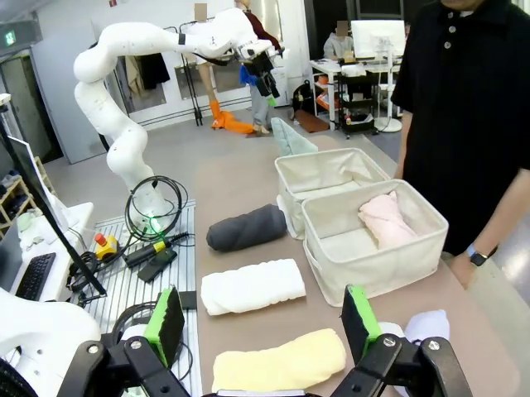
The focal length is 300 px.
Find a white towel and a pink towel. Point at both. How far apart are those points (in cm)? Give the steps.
White towel: at (252, 287), depth: about 60.3 cm
Pink towel: at (382, 217), depth: about 69.0 cm
Gap in the image plane: about 33.9 cm
Depth gap = 69.0 - 60.3 = 8.7 cm
Straight-line distance = sqrt(gap in the image plane^2 + depth gap^2) = sqrt(33.9^2 + 8.7^2) = 35.0 cm
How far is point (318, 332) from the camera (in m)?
0.506
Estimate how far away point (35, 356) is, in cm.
29.7
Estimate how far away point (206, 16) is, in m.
3.319
